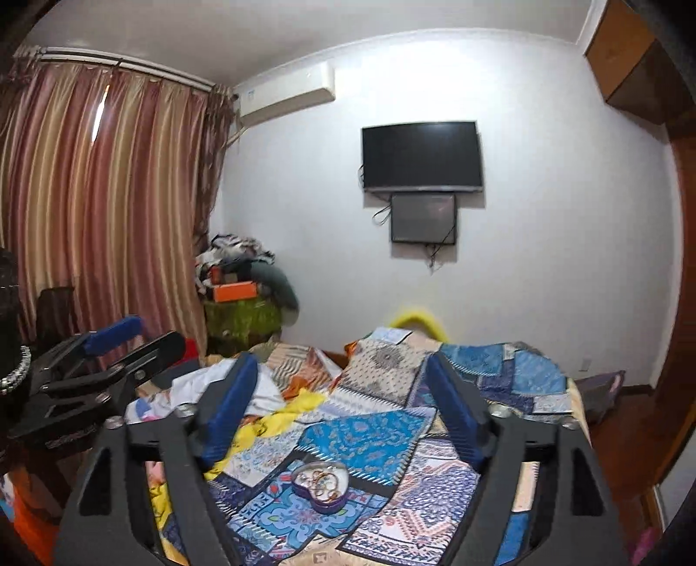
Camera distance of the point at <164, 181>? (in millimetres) Estimated at 1607 millimetres.
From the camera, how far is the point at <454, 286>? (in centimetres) The depth is 152.5 centimetres.
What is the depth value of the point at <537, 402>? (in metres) The point at <537, 402> sits about 0.576 metres away.
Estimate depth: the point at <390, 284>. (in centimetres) Somewhere near 169.9 centimetres.
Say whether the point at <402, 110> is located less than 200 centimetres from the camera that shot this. Yes.
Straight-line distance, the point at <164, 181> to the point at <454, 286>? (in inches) My estimate is 85.5 inches.
